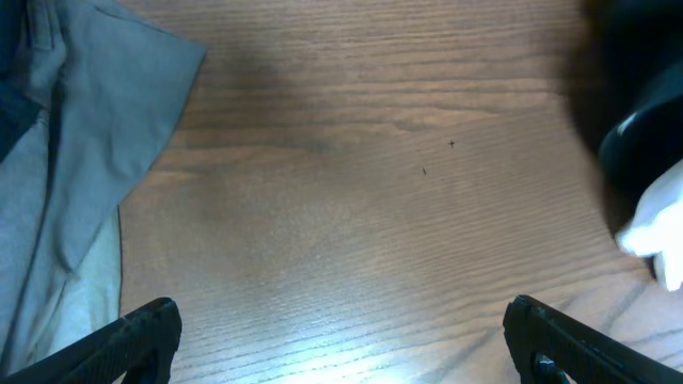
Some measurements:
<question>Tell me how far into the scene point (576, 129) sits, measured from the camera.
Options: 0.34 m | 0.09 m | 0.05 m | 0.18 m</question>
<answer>0.34 m</answer>
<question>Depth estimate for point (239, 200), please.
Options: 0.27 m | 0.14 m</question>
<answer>0.27 m</answer>
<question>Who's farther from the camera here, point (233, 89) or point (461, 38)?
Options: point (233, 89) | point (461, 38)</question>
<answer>point (461, 38)</answer>
